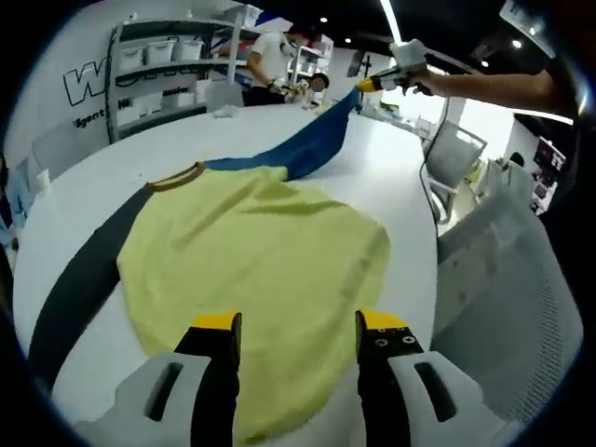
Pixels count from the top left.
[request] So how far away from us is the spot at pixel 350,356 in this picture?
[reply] About 0.138 meters.
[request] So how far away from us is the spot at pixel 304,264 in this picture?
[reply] About 0.215 meters.
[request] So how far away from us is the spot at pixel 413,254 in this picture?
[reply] About 0.258 meters.
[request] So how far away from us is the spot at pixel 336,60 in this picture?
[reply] About 3.888 meters.
